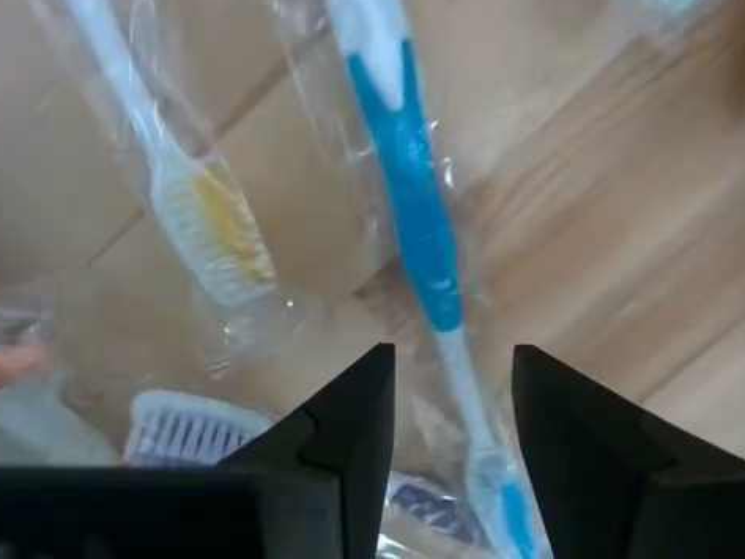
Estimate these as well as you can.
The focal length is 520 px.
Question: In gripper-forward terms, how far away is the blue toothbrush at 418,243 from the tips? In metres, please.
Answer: Around 0.011 m forward.

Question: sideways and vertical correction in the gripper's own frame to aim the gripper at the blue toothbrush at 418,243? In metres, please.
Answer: Move 0.008 m left and 0.024 m up.

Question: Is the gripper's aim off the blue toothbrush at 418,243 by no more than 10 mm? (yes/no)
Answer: No

